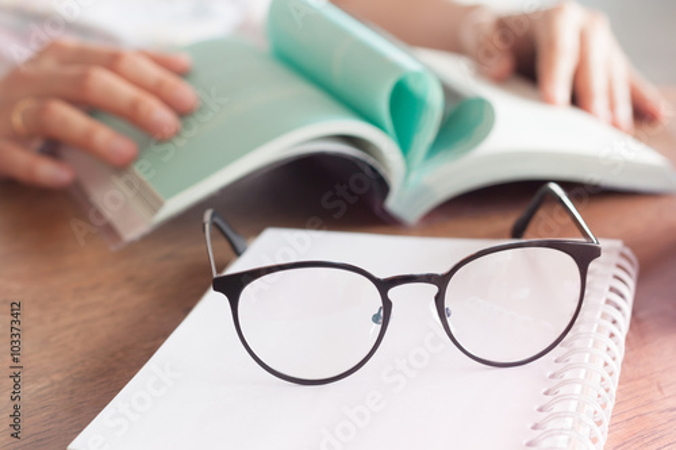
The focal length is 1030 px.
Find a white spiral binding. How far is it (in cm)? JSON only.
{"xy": [588, 369], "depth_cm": 34.6}
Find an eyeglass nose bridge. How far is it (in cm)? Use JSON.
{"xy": [413, 280], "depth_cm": 37.0}
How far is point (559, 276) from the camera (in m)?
0.389
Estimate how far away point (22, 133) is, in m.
0.503
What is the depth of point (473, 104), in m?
0.475
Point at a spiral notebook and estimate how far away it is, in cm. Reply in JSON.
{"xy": [394, 375], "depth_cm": 34.6}
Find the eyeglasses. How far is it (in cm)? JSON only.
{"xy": [358, 302], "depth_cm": 37.5}
